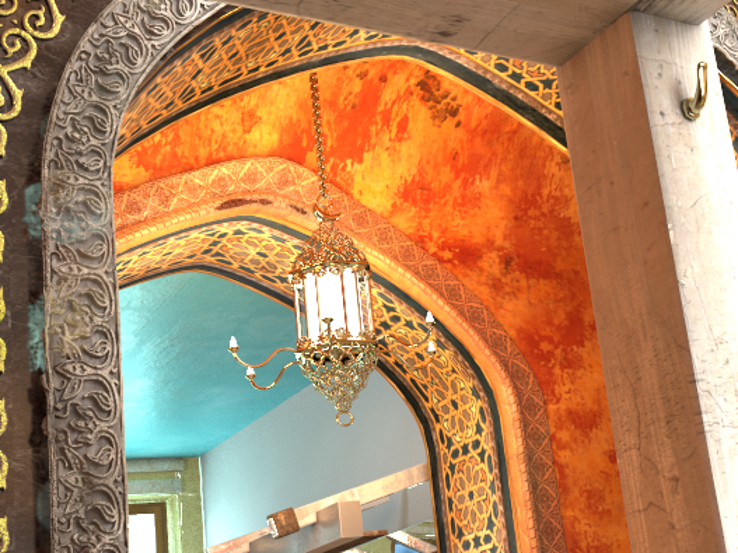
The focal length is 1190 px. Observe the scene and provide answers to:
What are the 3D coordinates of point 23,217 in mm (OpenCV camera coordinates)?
(-1044, -176, 3894)

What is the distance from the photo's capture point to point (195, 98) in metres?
5.38

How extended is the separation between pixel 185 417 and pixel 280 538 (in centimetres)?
432

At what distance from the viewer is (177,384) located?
12.1m

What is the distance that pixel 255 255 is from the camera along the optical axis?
861cm

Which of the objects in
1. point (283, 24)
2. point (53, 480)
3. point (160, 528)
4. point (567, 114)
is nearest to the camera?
point (567, 114)

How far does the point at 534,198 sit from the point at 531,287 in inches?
26.9

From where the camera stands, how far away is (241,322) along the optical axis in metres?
10.4

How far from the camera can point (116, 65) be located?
13.4ft

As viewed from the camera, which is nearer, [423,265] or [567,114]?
[567,114]

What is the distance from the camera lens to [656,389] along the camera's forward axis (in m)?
2.13

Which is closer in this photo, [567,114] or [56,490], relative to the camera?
[567,114]

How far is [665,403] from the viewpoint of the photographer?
2107mm

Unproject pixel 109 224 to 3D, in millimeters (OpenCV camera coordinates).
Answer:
(-793, -158, 3907)

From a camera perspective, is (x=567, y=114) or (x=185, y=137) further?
(x=185, y=137)

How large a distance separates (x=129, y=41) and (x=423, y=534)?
22.8 feet

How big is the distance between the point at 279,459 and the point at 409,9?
11.4 metres

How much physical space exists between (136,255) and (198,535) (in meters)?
8.03

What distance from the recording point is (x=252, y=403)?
13.2 meters

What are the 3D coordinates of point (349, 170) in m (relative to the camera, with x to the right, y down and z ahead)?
(-0.13, -0.72, 8.23)

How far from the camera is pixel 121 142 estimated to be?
5091mm

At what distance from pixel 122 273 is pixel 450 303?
219cm

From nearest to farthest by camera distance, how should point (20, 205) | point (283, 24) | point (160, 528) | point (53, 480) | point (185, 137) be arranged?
point (53, 480) → point (20, 205) → point (283, 24) → point (185, 137) → point (160, 528)
